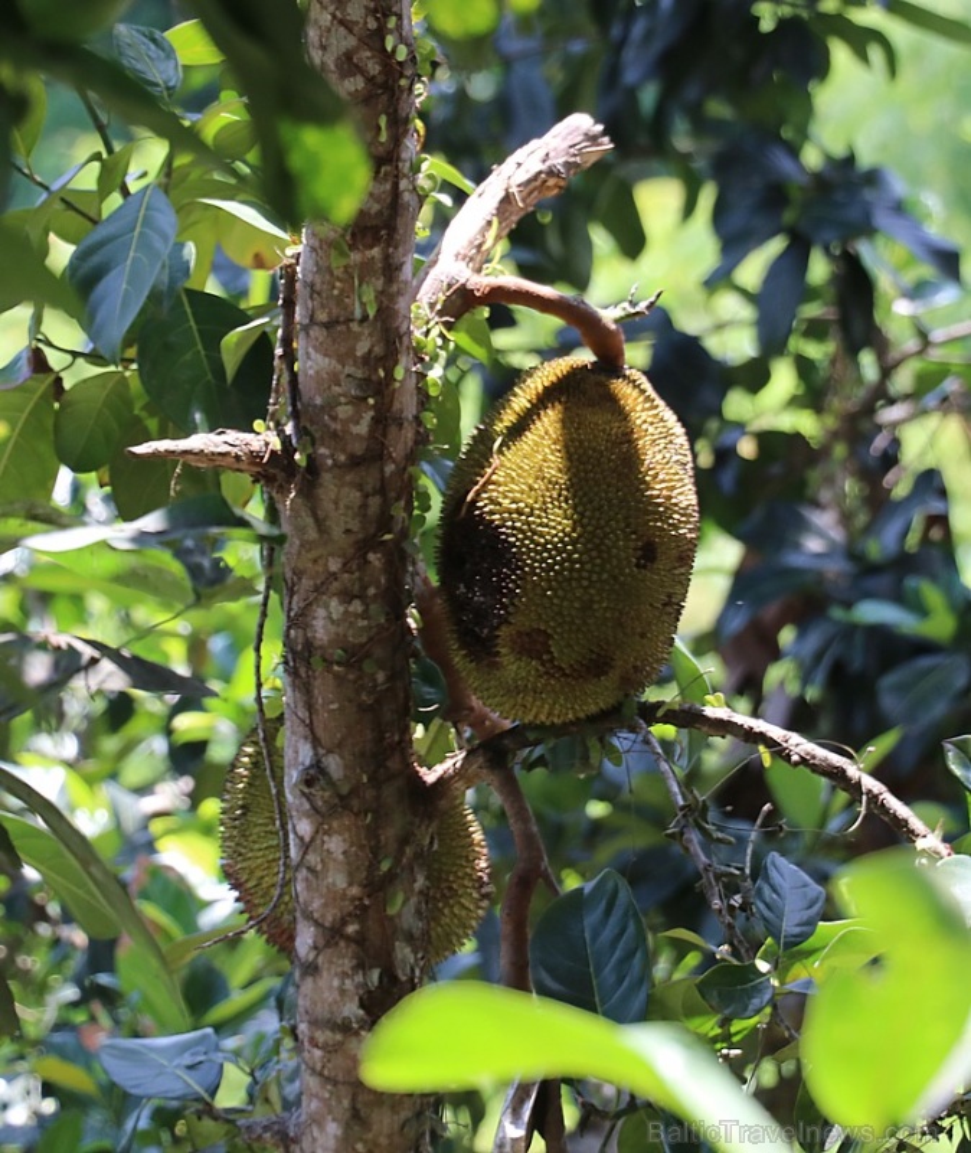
Q1. Estimate how far the large jackfruit at pixel (x=568, y=542) lies from the large dark green leaf at pixel (x=123, y=265) in the physical scene. I need it in m. Return JSON.
A1. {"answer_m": 0.50}

Q2. Which of the spot at pixel (x=297, y=175) and the large jackfruit at pixel (x=568, y=542) is at the greater distance from the camera? Return JSON.
A2. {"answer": "large jackfruit at pixel (x=568, y=542)"}

Q3. Let me know the depth of the large dark green leaf at pixel (x=123, y=265). I need it in m. Return JSON.
A3. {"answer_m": 1.90}

Q4. Please estimate how far the curved branch at pixel (x=748, y=735) lies from the spot at pixel (x=297, y=175). I need it in m. Return JSON.
A4. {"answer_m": 0.94}

